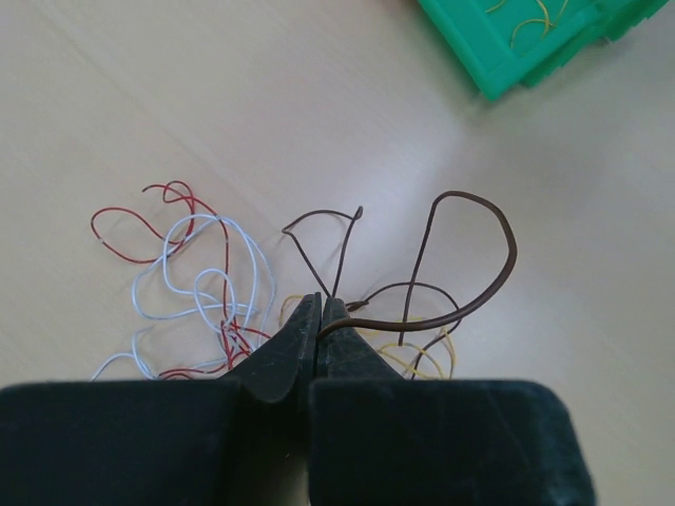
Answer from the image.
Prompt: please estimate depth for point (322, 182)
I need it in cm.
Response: About 28.5 cm from the camera.

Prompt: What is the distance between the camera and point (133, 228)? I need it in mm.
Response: 264 mm from the camera.

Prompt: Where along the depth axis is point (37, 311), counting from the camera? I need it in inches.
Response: Roughly 9.7 in.

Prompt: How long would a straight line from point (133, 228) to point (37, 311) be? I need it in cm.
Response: Somewhere around 7.4 cm.

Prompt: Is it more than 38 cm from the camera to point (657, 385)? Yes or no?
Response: No

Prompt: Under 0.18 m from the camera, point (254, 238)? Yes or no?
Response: No

